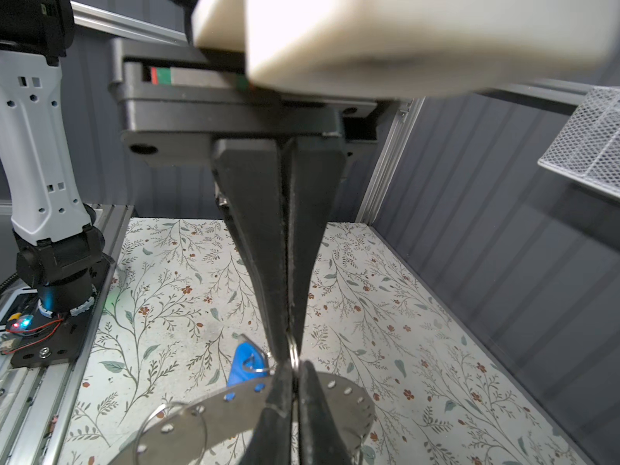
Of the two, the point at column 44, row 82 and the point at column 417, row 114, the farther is the point at column 417, row 114.
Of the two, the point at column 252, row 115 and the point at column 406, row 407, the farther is the point at column 406, row 407.
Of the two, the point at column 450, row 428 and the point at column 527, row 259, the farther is the point at column 527, row 259.
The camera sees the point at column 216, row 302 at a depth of 48.6 centimeters.
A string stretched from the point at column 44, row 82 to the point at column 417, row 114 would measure 80.9 centimeters.
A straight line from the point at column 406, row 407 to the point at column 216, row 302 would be 36.0 centimeters long.
